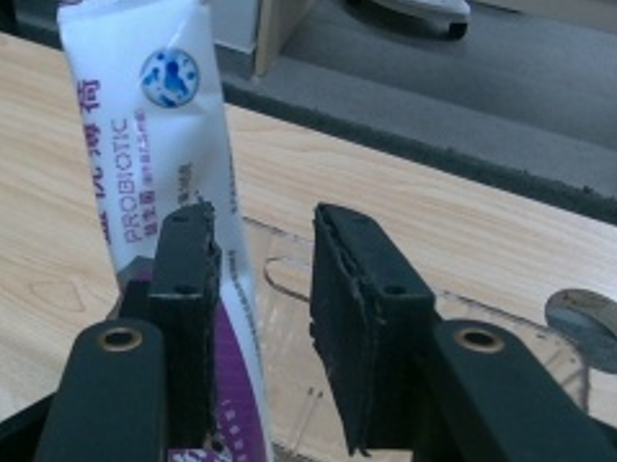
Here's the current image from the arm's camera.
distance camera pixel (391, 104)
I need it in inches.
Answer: 56.9 in
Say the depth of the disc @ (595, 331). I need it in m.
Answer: 0.315 m
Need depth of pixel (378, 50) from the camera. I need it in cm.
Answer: 162.0 cm
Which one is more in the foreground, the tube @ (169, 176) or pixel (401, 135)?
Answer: the tube @ (169, 176)
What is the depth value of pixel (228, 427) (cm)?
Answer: 14.2 cm
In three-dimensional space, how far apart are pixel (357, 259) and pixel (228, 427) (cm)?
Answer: 7.7 cm
